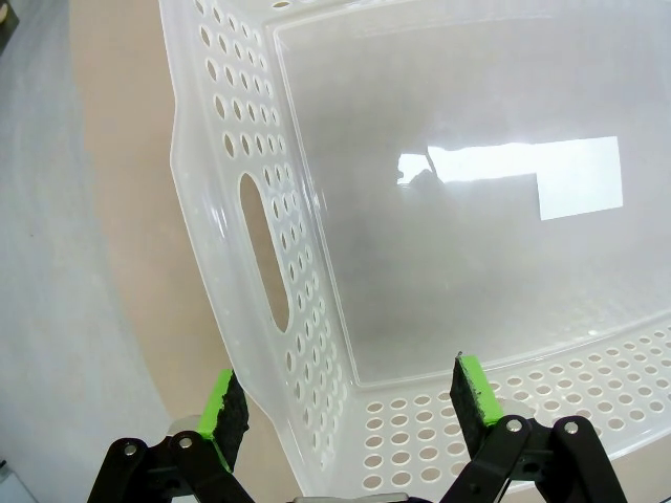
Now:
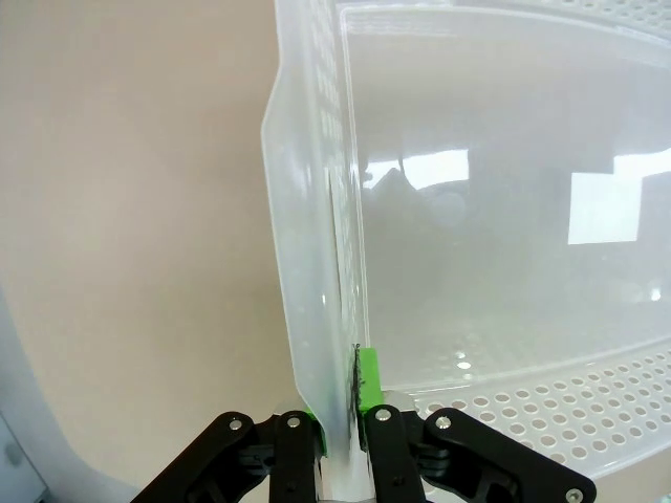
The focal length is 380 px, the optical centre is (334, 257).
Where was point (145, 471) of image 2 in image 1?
out of view
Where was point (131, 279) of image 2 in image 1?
[562, 302]
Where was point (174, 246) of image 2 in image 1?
[633, 243]
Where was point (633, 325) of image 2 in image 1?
out of view
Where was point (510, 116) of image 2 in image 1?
out of view
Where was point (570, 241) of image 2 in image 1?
out of view
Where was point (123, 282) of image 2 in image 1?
[546, 311]
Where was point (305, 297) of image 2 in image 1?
moved
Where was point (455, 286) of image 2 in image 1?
out of view
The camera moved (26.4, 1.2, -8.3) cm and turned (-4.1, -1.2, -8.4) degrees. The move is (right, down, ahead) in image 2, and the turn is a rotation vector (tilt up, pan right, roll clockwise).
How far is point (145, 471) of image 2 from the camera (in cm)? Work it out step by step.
In image 1: out of view, so can't triangulate
Estimated depth ≈ 33.6 cm
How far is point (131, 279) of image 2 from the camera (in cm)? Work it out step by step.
In image 1: (562, 302)
Lens distortion: too large to triangulate
Estimated depth ≈ 25.1 cm
